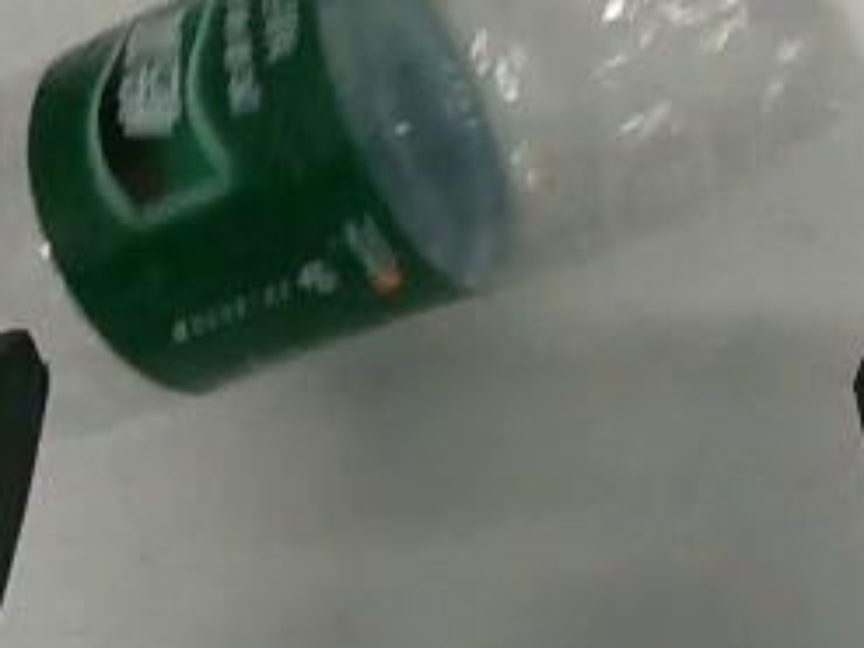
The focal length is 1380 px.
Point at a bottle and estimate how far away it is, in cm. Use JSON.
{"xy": [669, 50], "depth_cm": 24.2}
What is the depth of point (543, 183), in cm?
24.7
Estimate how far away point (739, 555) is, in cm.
22.9
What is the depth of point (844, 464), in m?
0.22
